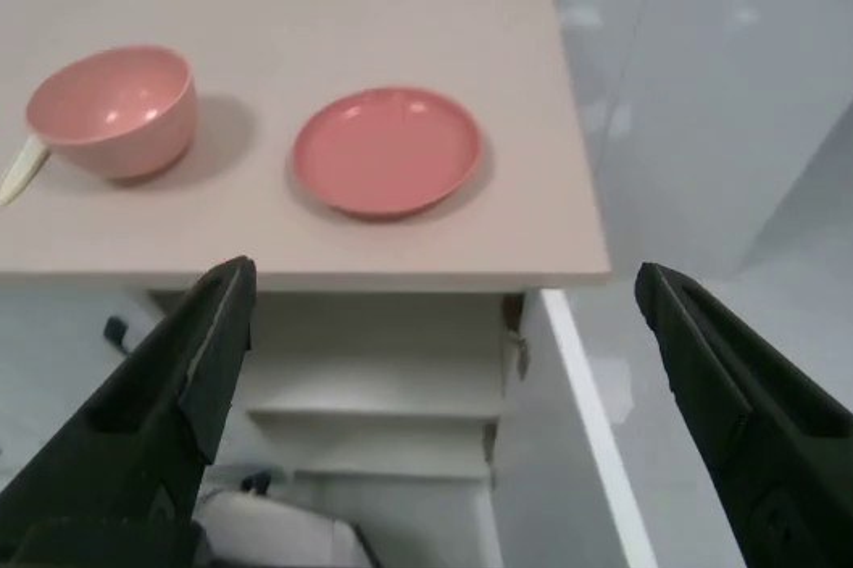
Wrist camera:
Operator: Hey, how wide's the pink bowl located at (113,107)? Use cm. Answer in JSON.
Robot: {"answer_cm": 14.1}
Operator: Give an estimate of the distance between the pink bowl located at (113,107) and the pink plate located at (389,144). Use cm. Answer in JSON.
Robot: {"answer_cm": 28.0}
